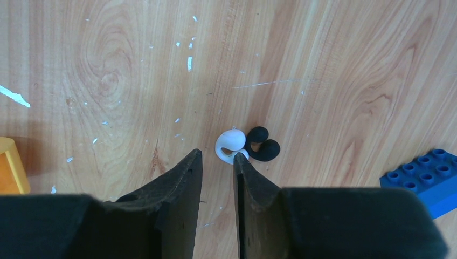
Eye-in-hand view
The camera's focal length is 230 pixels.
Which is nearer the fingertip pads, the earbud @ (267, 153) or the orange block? The earbud.
